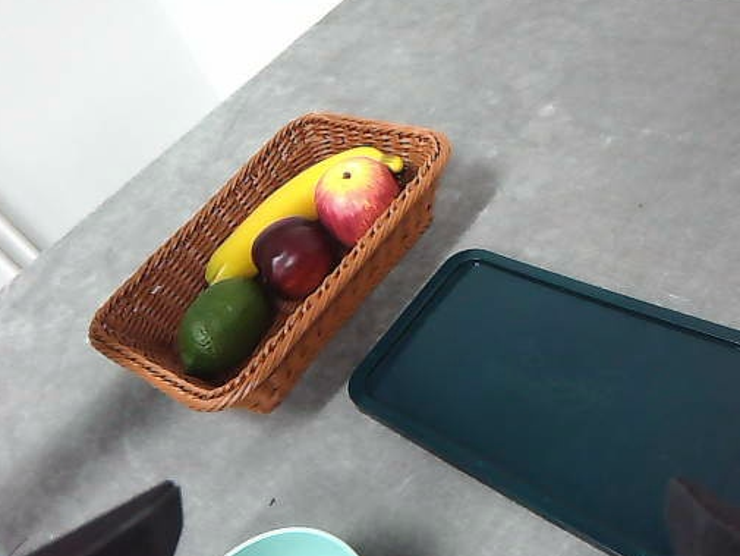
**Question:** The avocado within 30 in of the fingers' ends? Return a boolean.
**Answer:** true

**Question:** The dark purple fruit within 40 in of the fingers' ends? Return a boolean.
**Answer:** true

